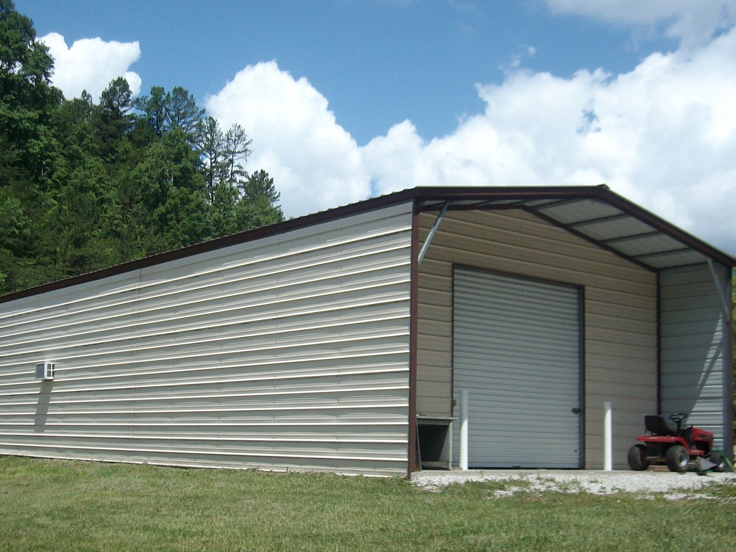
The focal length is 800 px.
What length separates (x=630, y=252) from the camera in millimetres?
14759

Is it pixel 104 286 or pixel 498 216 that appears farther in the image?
pixel 104 286

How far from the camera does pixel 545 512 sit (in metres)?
7.53

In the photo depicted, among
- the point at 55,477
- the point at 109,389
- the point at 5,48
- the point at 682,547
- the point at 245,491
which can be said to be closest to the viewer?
the point at 682,547

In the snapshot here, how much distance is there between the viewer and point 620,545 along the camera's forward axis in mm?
5893

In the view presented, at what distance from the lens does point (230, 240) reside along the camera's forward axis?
43.2 ft

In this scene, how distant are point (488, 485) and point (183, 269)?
7281 millimetres

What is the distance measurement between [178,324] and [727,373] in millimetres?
9714

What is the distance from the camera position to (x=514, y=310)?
13.4 meters

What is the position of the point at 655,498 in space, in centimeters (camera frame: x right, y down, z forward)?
(310, 241, 864)

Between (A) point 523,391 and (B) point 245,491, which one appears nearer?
(B) point 245,491

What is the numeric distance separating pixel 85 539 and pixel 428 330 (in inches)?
250

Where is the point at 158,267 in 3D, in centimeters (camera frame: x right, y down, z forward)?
(-395, -15, 1485)

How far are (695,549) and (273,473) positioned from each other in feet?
22.2

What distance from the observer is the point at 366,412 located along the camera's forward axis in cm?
1063

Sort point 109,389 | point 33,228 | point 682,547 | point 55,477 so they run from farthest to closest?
point 33,228 > point 109,389 > point 55,477 > point 682,547

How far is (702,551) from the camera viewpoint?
562cm

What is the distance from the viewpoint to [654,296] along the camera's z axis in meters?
15.4

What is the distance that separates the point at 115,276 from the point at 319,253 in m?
6.19

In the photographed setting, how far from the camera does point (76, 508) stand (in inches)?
338

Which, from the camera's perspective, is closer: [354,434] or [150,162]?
[354,434]

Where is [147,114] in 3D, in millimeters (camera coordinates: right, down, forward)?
(-17000, -12447, 61599)

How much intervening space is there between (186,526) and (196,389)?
6563 millimetres
